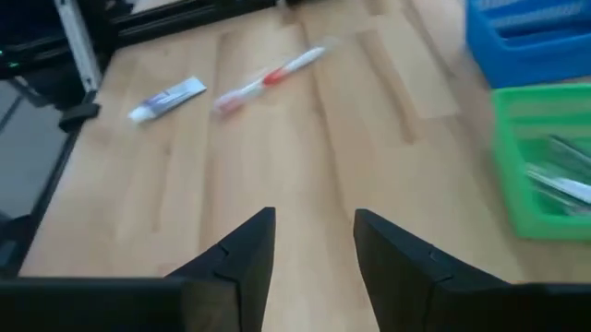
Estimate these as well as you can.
Q: What lateral and vertical jog brings the TCP onto the line toward the toothbrush at pixel (268, 78)?
[A] 4.2cm right / 2.8cm down
[B] 4.2cm left / 2.8cm up
[C] 4.2cm left / 2.8cm down
[D] 4.2cm right / 2.8cm up
A: [B]
Q: would 60cm of forward travel leave the gripper short of the toothbrush at pixel (268, 78)
[A] Yes
[B] No
A: [B]
